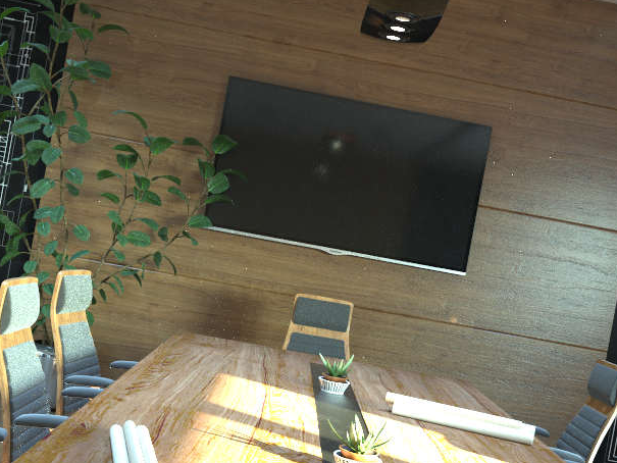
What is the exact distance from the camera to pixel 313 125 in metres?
6.84

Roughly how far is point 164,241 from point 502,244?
2571mm

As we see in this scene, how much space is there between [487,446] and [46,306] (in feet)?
11.9

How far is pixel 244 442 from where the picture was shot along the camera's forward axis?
287 cm

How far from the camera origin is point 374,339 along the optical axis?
690cm

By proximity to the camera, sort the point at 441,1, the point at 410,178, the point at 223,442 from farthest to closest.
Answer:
the point at 410,178, the point at 441,1, the point at 223,442

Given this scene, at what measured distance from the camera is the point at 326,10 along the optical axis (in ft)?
22.7

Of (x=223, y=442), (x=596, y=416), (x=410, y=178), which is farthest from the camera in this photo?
(x=410, y=178)

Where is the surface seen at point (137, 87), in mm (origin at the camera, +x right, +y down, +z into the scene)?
(-1282, -1081, 6893)

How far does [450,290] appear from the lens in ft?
22.7

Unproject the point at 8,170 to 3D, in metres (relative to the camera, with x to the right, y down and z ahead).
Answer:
(-2.26, -0.46, 6.97)

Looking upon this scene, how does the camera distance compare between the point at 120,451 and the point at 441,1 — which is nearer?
the point at 120,451

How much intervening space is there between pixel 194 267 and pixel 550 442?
307 cm

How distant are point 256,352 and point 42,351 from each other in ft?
6.22

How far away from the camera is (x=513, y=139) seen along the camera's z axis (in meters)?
6.93

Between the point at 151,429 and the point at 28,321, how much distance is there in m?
1.05

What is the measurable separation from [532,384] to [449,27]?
9.32ft

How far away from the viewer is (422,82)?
6.93 metres

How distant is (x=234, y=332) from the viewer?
6.88 metres

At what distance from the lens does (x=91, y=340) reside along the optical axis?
4640 millimetres

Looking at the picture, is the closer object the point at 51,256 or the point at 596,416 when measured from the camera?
the point at 596,416

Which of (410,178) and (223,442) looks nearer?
(223,442)

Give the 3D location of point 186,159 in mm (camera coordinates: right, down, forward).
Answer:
(-920, -541, 6891)
